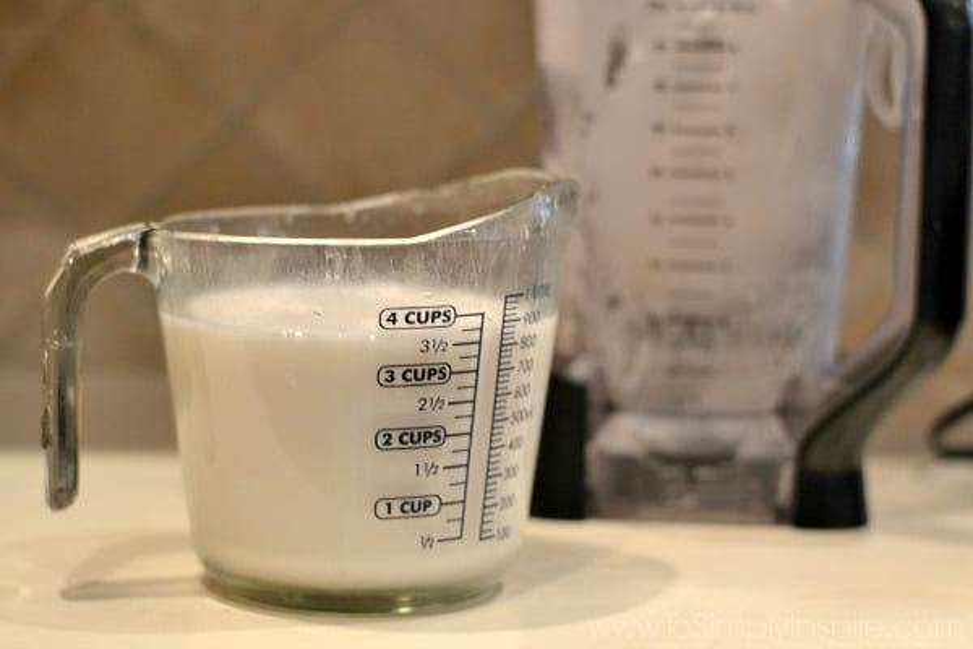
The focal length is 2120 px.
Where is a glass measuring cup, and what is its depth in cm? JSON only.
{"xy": [341, 385], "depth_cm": 69.9}
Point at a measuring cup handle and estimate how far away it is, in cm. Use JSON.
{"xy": [67, 344], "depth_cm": 73.3}
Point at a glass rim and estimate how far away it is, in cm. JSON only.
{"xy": [364, 206], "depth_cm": 83.0}
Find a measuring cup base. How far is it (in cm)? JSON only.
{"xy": [349, 599], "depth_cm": 72.5}
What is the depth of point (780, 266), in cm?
86.8
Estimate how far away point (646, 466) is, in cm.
87.9
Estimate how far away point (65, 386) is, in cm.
73.3
